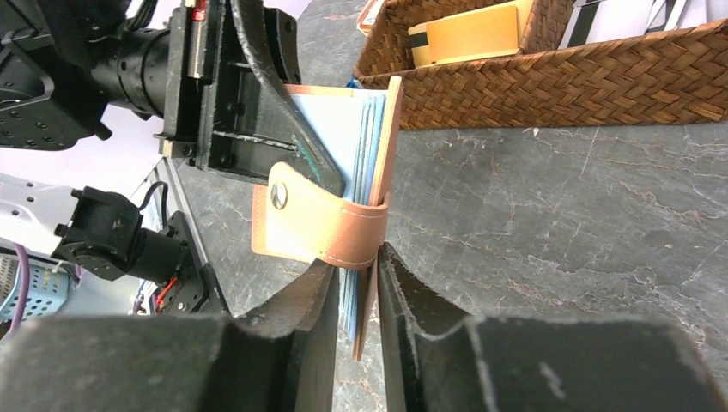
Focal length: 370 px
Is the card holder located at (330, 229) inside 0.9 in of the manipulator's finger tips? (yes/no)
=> no
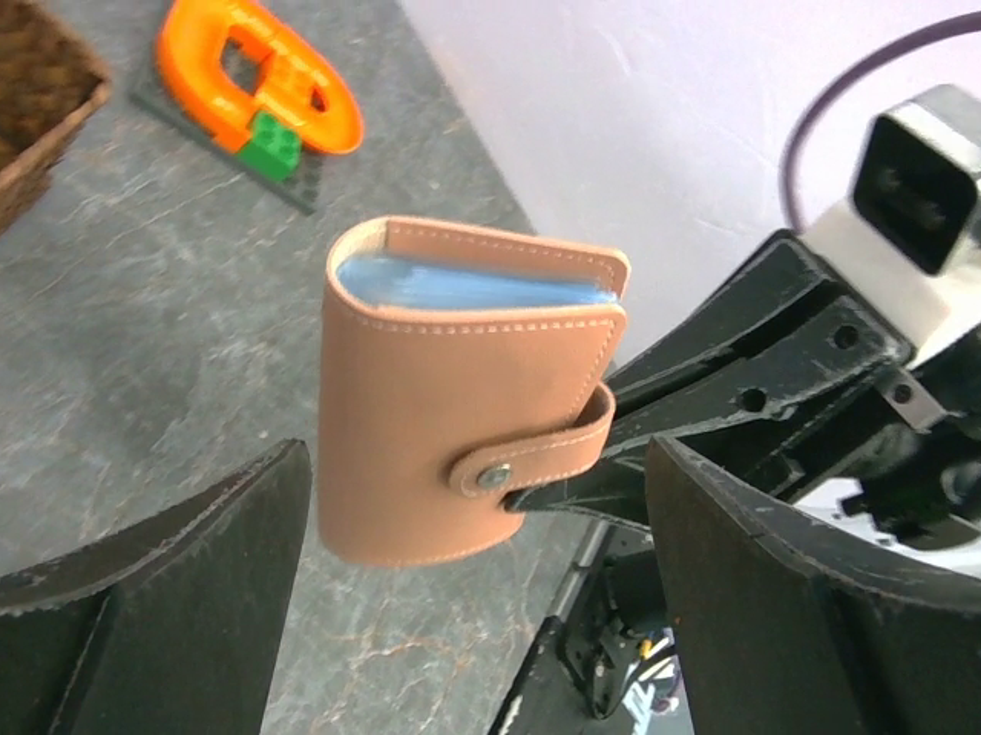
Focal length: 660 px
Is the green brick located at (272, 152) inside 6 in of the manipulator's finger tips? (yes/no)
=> no
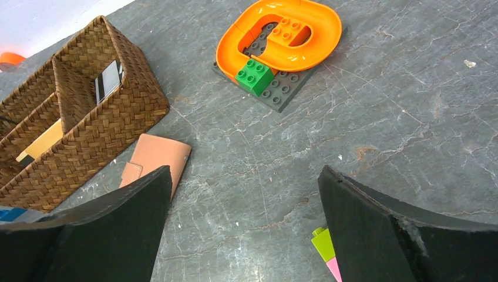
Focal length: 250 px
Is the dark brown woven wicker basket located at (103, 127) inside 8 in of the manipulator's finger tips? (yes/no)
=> no
